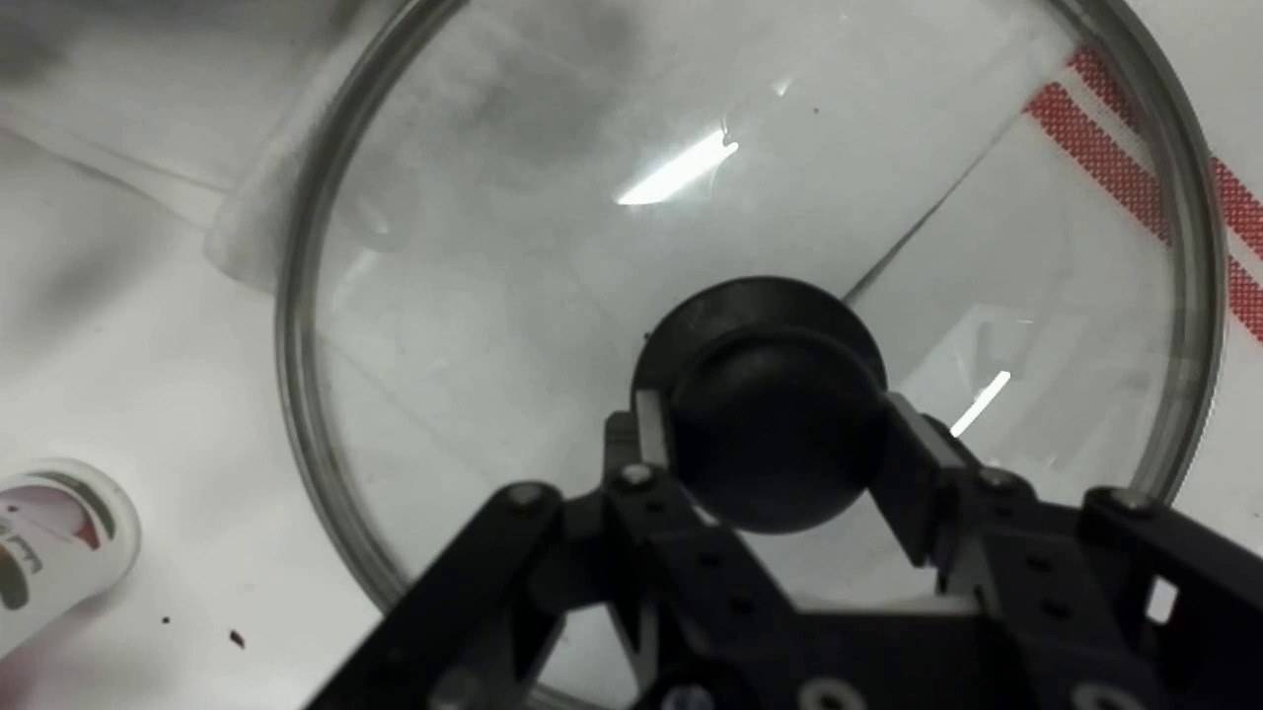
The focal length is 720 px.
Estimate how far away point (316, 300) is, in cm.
20.1
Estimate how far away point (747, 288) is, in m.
0.17
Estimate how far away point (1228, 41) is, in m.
0.19
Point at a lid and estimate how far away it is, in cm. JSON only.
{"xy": [589, 156], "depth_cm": 19.2}
